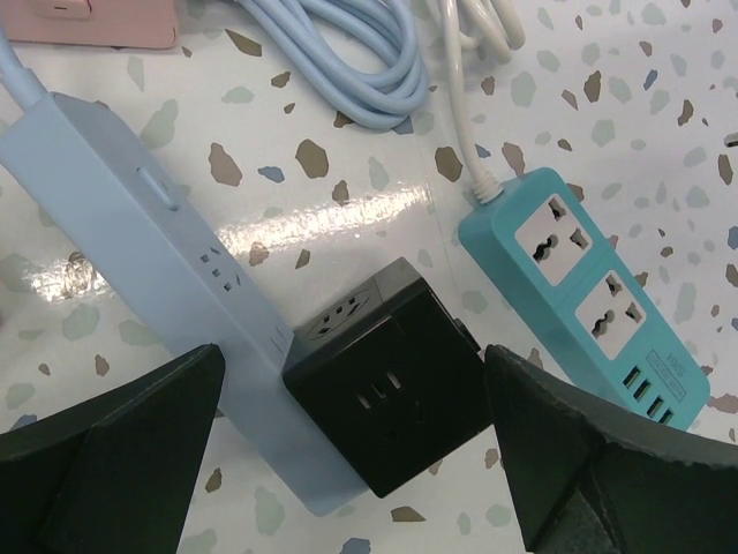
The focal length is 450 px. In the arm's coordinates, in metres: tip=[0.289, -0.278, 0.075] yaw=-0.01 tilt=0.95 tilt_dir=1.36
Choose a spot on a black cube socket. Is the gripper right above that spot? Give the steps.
Black cube socket: at (383, 369)
Where the gripper would land: (351, 354)
Offset right in the image ≈ 0.010 m
Offset up in the image ≈ -0.005 m
Image right, in the arm's axes = (cos(yaw), sin(yaw)) = (cos(-0.01), sin(-0.01)) = (1.000, -0.010)
Image up, in the arm's axes = (-sin(yaw), cos(yaw)) = (0.010, 1.000)
Move = offset right × image right + offset up × image up = 0.010 × (1.000, -0.010) + (-0.005) × (0.010, 1.000) = (0.010, -0.005) m
Target = tip + move = (0.289, -0.278) + (0.010, -0.005) = (0.299, -0.283) m
Distance to move = √(0.010² + (-0.005)²) = 0.011 m
Lined up (within 0.02 m)? 0.011 < 0.02, so yes
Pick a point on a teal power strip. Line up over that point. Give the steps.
Teal power strip: at (534, 239)
Where the gripper would land: (351, 354)
Offset right in the image ≈ 0.097 m
Offset up in the image ≈ 0.049 m
Image right, in the arm's axes = (cos(yaw), sin(yaw)) = (cos(-0.01), sin(-0.01)) = (1.000, -0.010)
Image up, in the arm's axes = (-sin(yaw), cos(yaw)) = (0.010, 1.000)
Move = offset right × image right + offset up × image up = 0.097 × (1.000, -0.010) + 0.049 × (0.010, 1.000) = (0.097, 0.048) m
Target = tip + move = (0.289, -0.278) + (0.097, 0.048) = (0.386, -0.230) m
Distance to move = √(0.097² + 0.048²) = 0.108 m
Lined up before the move (within 0.02 m)? 0.108 ≥ 0.02, so no
